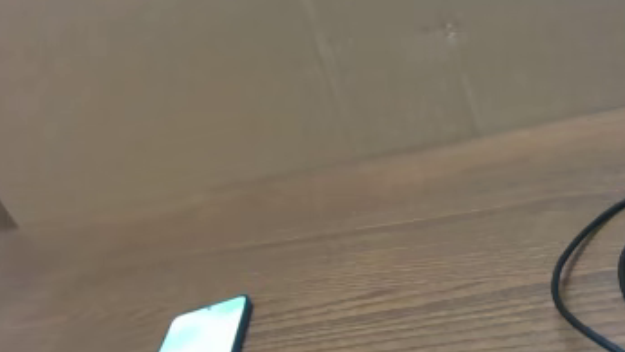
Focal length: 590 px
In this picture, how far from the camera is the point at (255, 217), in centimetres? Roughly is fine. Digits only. 68
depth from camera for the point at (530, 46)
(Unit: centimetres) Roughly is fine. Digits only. 57
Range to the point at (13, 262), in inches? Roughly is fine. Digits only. 35
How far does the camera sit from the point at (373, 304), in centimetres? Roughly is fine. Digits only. 44
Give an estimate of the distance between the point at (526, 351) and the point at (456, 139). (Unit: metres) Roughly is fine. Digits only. 0.34
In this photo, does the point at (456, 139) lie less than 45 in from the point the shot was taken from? Yep
